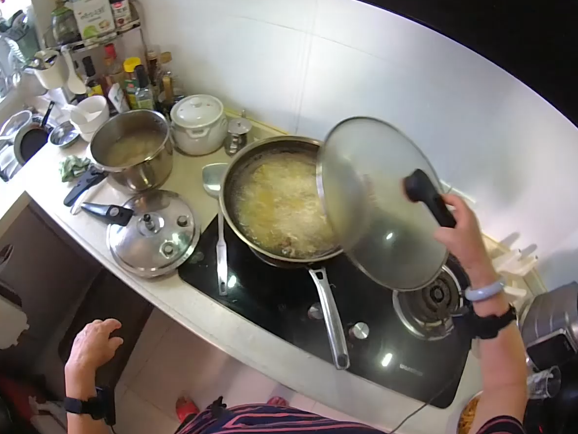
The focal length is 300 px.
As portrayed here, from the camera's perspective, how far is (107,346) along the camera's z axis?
0.39 metres

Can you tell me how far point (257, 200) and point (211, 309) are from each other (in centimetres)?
26.5

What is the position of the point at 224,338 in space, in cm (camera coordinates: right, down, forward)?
(-13.2, 26.0, 59.5)

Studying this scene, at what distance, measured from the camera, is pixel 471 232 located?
387 millimetres

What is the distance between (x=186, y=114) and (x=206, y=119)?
58 mm

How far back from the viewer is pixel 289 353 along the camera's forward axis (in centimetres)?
59.5

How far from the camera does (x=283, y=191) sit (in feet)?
2.27

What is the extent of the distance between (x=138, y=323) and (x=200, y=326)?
0.81 meters

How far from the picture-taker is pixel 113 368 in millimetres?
1052

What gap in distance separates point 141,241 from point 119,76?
0.54 meters

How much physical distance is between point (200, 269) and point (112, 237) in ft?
0.81

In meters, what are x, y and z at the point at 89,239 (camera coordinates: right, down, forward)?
(-0.518, 0.064, 0.658)

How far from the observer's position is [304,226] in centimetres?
65.0

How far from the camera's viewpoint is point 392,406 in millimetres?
554

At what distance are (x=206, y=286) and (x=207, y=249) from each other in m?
0.09

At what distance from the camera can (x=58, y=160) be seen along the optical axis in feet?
2.54

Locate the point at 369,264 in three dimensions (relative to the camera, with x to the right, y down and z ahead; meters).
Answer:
(0.144, 0.084, 0.515)

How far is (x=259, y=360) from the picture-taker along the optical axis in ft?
1.88

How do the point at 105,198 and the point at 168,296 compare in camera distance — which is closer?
the point at 168,296
